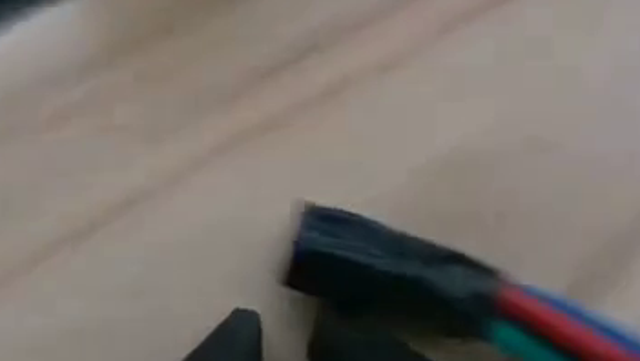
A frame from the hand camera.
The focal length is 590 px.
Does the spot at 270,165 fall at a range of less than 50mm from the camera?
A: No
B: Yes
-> A
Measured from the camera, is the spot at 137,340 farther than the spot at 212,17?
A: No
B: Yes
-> A
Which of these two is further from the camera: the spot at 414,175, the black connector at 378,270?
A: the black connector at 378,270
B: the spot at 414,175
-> B
